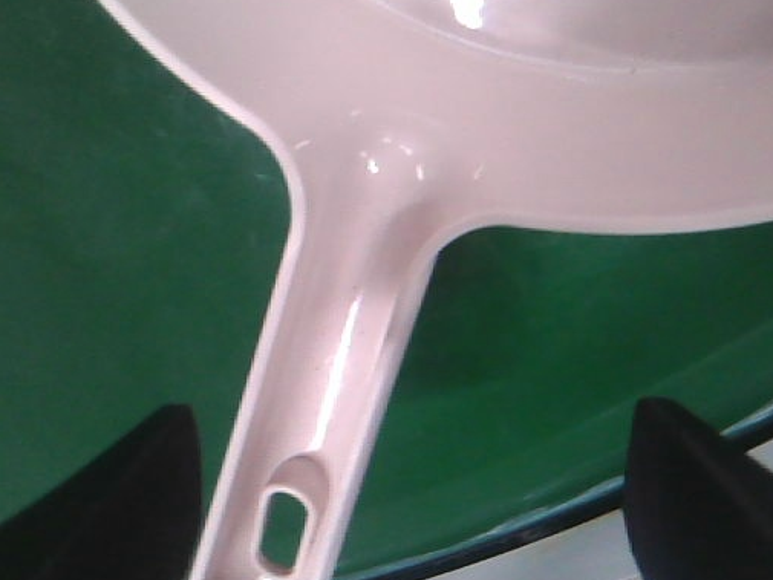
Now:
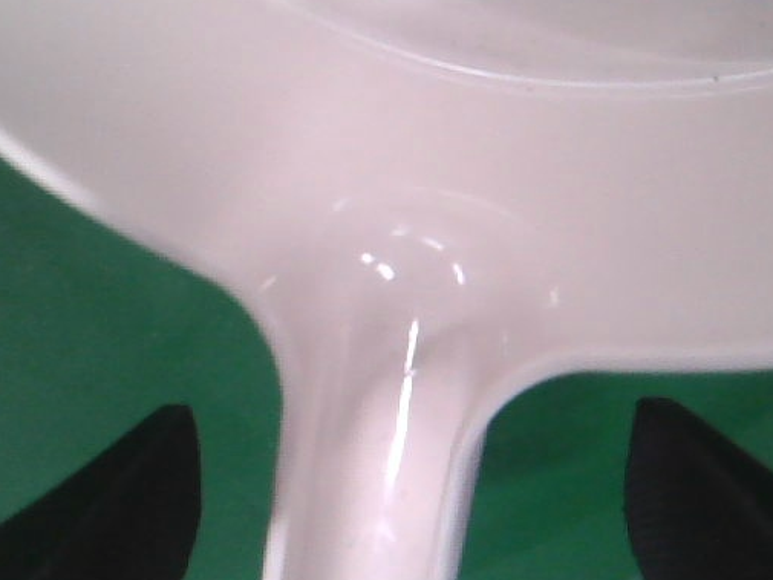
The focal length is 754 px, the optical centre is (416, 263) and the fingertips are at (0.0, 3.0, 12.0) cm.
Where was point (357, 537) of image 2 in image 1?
[322, 364]
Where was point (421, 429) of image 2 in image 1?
[380, 280]
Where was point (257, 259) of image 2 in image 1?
[296, 129]
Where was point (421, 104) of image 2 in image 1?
[419, 57]
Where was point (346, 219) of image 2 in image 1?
[356, 123]
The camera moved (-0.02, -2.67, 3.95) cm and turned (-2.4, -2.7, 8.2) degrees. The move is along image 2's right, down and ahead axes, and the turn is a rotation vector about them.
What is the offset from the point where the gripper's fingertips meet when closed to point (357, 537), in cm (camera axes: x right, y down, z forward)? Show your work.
Match in image 1: (322, 364)
Lens distortion: small
Corrected for the turn = (322, 364) rotated by (2.4, 2.7, -8.2) degrees = (371, 341)
Parallax in y = 341 - 537 = -196 px
Pixels from centre = 341 - 263 = 78 px
Depth = (focal length * move down - pixels from centre * move ahead) / parallax = (754 * (-2.67) - 78 * 3.95) / (-196) = (-2013.18 - 308.1) / (-196) = -2321.28 / (-196) = 11.8 cm
Right of the camera = (x - centre x) * depth / focal length = (357 - 416) * 11.8 / 754 = -0.9 cm
Down from the camera = (y - centre y) * depth / focal length = (537 - 263) * 11.8 / 754 = 4.3 cm
From the fingertips = (right, down, depth) - fingertips = (-0.9, 4.3, 11.8) - (0.0, 3.0, 12.0) = (-0.9, 1.3, -0.2) cm
Between the fingers? maybe
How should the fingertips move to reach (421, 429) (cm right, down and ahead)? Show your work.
Match in image 1: (380, 280)
Lens distortion: small
Corrected for the turn = (380, 280) rotated by (2.4, 2.7, -8.2) degrees = (416, 251)
Parallax in y = 251 - 429 = -178 px
Pixels from centre = 251 - 263 = -12 px
Depth = (focal length * move down - pixels from centre * move ahead) / parallax = (754 * (-2.67) - (-12) * 3.95) / (-178) = (-2013.18 - (-47.4)) / (-178) = -1965.78 / (-178) = 11.0 cm
Right of the camera = (x - centre x) * depth / focal length = (421 - 416) * 11.0 / 754 = 0.1 cm
Down from the camera = (y - centre y) * depth / focal length = (429 - 263) * 11.0 / 754 = 2.4 cm
From the fingertips = (right, down, depth) - fingertips = (0.1, 2.4, 11.0) - (0.0, 3.0, 12.0) = (0.1, -0.6, -1.0) cm
Between the fingers? yes
